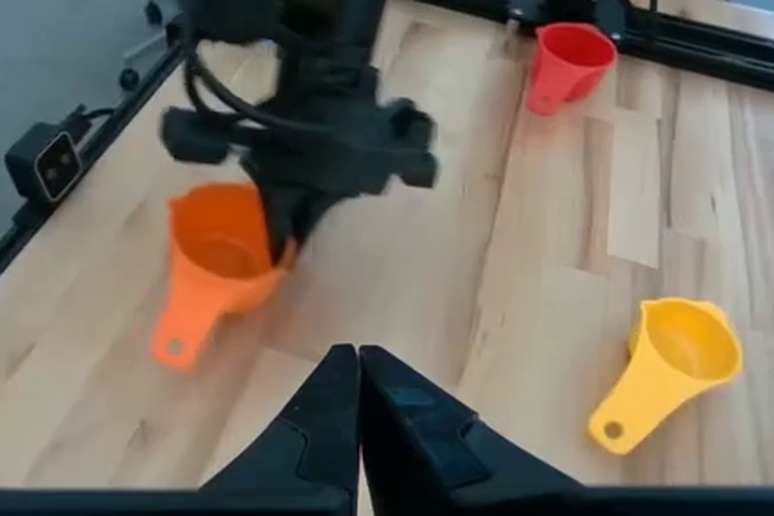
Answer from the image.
The off-center distance of the yellow cup at (681, 342) from the gripper centerline is 10.1 inches right.
Projected onto the approach axis, the distance from the fingertips to the yellow cup at (681, 342) comes to 10.8 inches.
